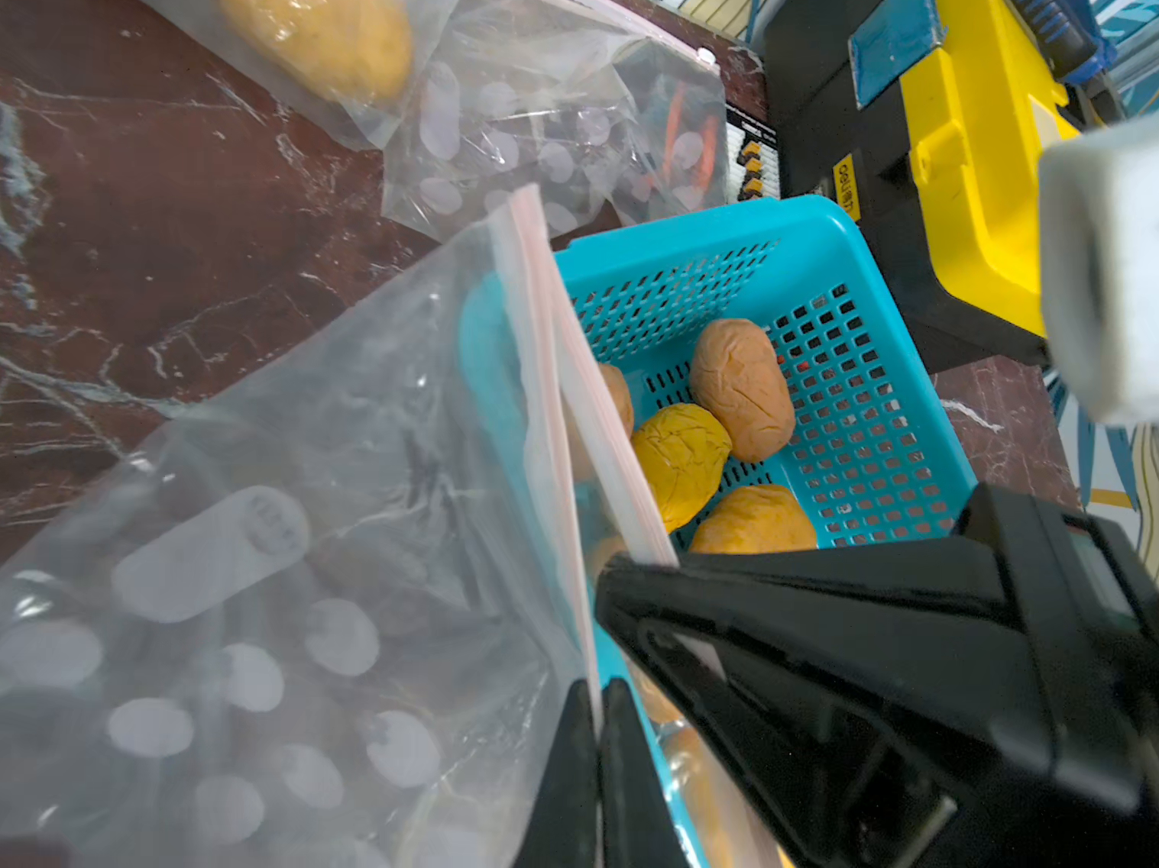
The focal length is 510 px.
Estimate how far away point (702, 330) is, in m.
0.333
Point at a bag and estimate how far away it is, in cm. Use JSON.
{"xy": [326, 23], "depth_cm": 24.8}
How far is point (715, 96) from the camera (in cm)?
40.2
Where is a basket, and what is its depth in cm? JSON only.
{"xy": [769, 262], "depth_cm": 32.1}
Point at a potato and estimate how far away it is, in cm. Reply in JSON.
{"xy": [739, 385], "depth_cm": 31.0}
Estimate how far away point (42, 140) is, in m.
0.227
